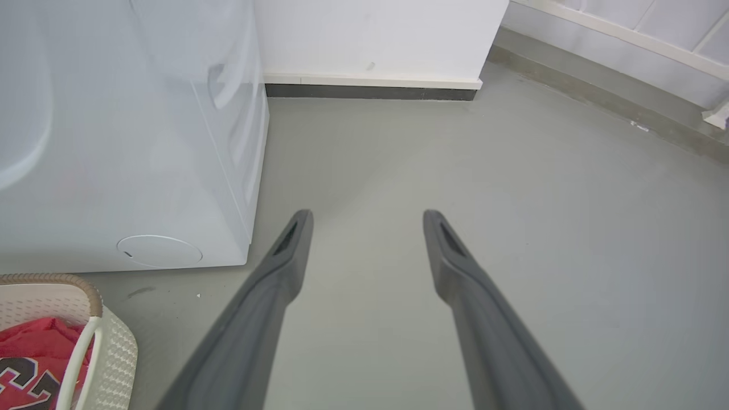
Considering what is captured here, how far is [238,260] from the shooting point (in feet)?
1.557

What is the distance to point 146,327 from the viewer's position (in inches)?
17.08

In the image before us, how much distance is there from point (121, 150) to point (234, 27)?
31.4 cm

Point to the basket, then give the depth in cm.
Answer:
[114, 353], 32.7 cm

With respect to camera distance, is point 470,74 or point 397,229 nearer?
point 397,229

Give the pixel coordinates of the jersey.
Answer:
[28, 364]

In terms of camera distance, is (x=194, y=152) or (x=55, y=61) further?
(x=194, y=152)

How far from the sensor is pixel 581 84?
3.475 ft

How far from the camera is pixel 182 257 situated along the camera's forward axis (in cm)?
43.8

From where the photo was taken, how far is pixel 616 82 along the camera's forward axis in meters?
1.080

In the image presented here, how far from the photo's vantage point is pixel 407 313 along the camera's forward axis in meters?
0.492

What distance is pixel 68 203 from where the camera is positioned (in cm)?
31.4

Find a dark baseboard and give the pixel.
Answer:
(371,91)

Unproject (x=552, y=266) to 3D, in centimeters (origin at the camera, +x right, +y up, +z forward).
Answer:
(39.7, -13.6, 58.2)

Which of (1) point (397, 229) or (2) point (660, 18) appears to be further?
(2) point (660, 18)

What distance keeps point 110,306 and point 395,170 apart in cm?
62.7

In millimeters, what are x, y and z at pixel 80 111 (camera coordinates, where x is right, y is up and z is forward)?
(-246, 78, 233)

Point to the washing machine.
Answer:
(143, 141)

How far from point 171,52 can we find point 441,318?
517mm

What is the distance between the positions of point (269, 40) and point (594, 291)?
981 millimetres

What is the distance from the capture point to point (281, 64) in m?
0.818
